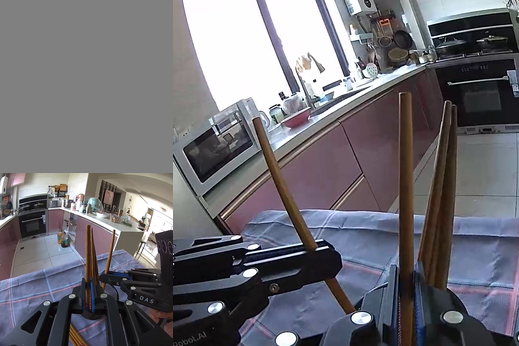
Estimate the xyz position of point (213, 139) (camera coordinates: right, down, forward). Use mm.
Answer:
(-540, -151, 864)

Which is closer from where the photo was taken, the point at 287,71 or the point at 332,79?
the point at 287,71

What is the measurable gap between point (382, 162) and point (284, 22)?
1516 mm

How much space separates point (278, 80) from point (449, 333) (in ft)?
6.27

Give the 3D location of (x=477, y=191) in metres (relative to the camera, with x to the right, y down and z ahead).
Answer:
(0.859, 0.102, 1.408)

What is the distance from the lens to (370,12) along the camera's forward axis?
219.9cm

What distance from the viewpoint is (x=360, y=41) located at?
2169mm

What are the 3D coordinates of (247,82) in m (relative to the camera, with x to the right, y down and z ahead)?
(-0.713, -0.640, 1.508)

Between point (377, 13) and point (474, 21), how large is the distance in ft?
3.50

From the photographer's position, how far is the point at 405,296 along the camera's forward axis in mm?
100

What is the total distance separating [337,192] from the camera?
1134 mm

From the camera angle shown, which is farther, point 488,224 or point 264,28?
point 264,28

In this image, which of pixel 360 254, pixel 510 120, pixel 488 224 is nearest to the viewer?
pixel 488 224

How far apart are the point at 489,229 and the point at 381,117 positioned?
1.30 meters

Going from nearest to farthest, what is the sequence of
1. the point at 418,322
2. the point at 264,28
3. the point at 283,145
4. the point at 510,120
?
1. the point at 418,322
2. the point at 283,145
3. the point at 264,28
4. the point at 510,120

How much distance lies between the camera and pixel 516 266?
0.19m

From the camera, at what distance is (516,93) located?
1666 mm

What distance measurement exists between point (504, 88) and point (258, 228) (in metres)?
2.16

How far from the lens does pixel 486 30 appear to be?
177.4cm

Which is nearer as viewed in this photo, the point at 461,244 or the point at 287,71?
the point at 461,244

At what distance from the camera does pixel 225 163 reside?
908 mm

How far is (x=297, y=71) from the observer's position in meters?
1.53

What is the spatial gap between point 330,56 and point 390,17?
3.076ft
